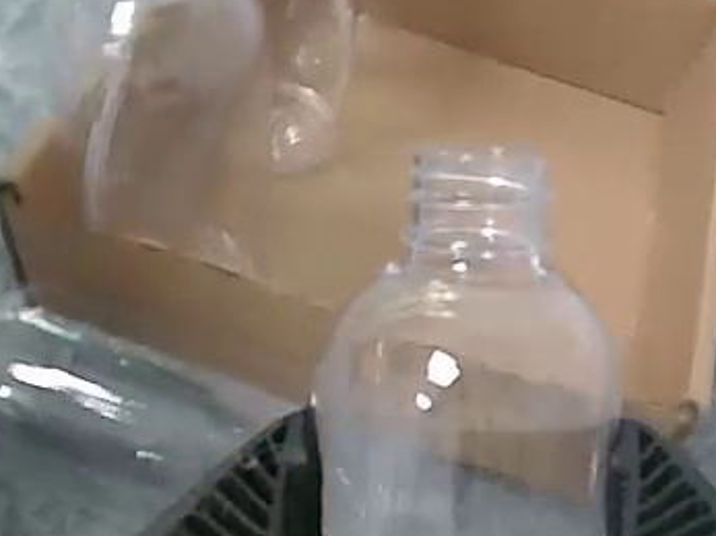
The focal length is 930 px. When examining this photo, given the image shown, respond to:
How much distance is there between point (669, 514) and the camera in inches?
4.02

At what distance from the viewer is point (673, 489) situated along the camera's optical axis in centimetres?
10.7

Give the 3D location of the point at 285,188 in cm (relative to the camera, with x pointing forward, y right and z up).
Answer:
(25.7, -2.0, 2.2)

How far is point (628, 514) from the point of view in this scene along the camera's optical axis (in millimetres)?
105

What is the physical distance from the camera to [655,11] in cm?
25.7

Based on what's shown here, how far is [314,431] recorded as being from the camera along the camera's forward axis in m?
0.129

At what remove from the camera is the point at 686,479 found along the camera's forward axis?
0.108 meters

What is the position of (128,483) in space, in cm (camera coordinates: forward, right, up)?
(21.7, -5.1, -4.8)

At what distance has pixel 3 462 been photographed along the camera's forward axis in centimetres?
21.8

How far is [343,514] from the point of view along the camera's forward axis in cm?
12.6

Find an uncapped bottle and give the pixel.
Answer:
(463,357)
